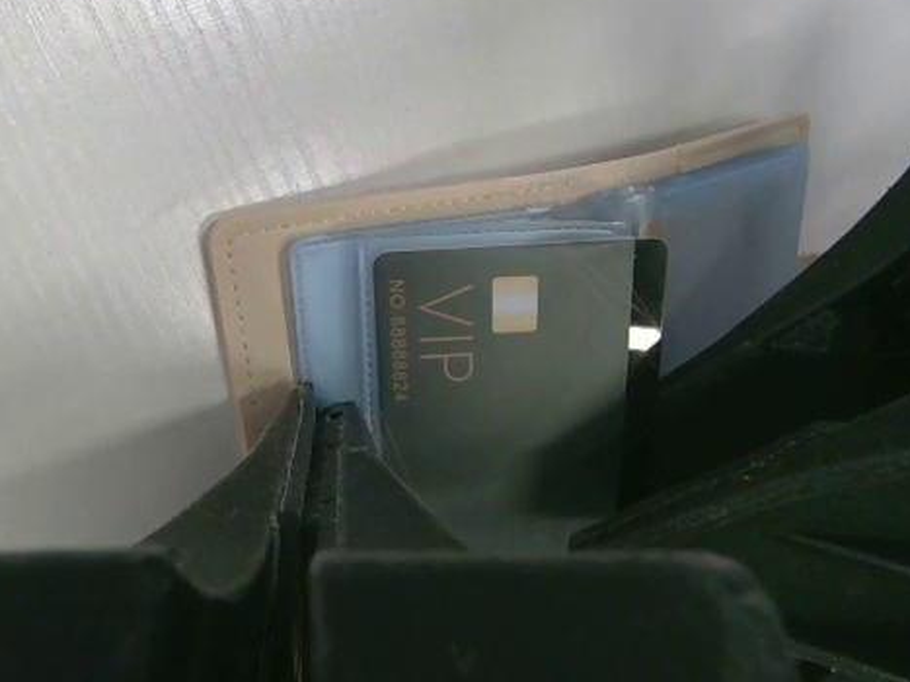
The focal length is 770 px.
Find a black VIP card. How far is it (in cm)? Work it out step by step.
Position in the image: (507, 347)
Edges: (381, 400), (651, 388)
Size in pixels = √((651 − 381)² + (400 − 388)²) = 270 px
True size ≈ 5.3 cm
Depth = focal length × true size / size in pixels = 770 × 5.3 / 270 = 15.1 cm
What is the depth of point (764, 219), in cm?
18.0
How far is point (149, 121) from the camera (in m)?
0.128
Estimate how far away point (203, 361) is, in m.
0.142
